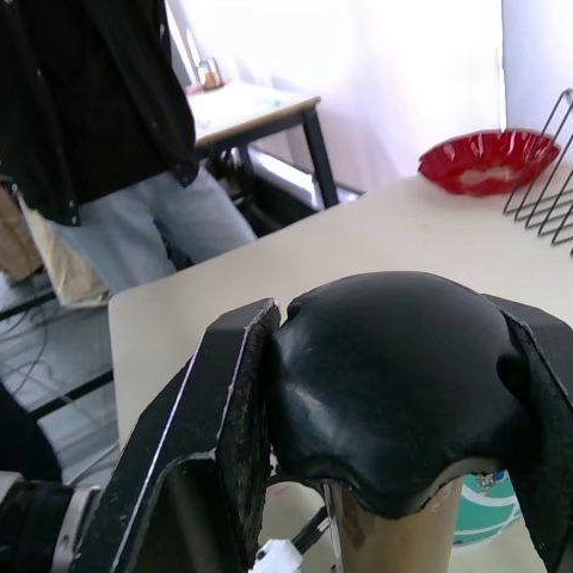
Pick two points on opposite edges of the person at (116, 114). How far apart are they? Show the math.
Actual size ≈ 39.6 cm
Endpoints: (1, 160), (183, 89)
Apparent size = √((183 − 1)² + (160 − 89)²) = 195 px
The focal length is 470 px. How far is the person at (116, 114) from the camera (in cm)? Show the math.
Depth = focal length × actual size ÷ apparent size = 470 × 39.6 ÷ 195 = 95.4 cm
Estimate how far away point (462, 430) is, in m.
0.06
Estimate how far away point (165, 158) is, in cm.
104.9
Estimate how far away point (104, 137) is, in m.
0.97
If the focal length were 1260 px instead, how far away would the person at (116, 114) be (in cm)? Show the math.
Depth = focal length × actual size ÷ apparent size = 1260 × 39.6 ÷ 195 = 255.9 cm
